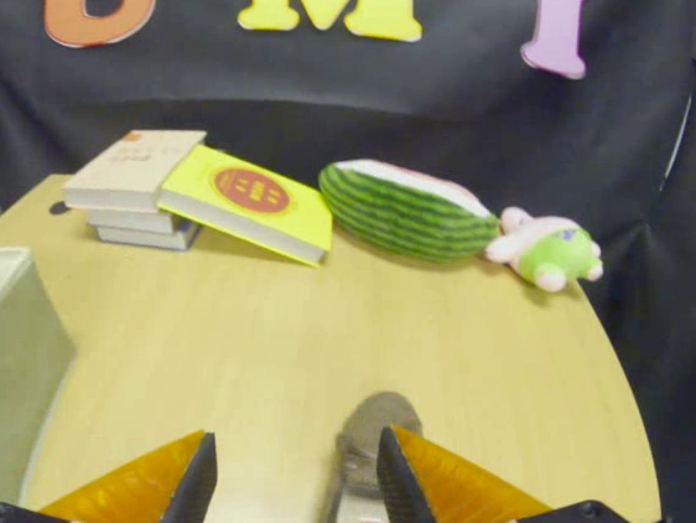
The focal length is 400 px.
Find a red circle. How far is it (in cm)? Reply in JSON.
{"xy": [248, 187], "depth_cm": 62.1}
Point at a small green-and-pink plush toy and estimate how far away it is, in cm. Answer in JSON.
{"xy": [545, 247], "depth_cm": 54.0}
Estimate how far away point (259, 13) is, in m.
0.585
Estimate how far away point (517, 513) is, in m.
0.075
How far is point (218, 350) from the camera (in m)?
0.468
